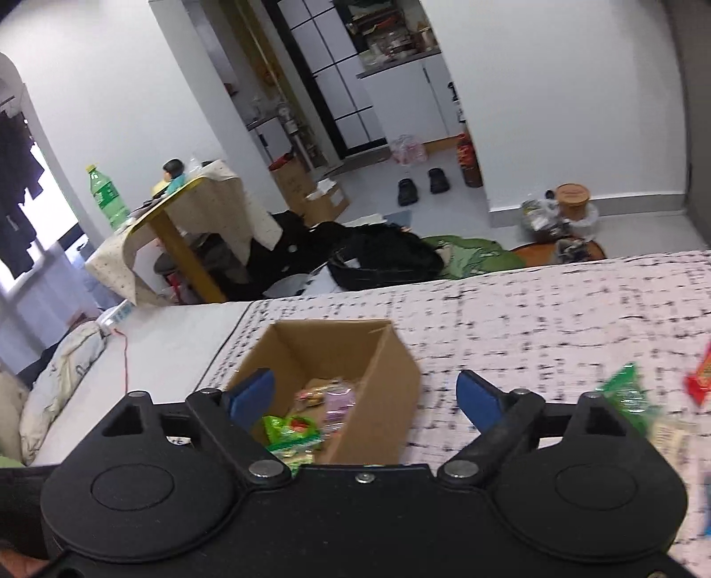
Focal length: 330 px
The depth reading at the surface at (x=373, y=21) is 6.7 feet.
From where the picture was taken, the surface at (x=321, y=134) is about 9.7 feet away.
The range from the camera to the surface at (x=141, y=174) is 4.8 feet.
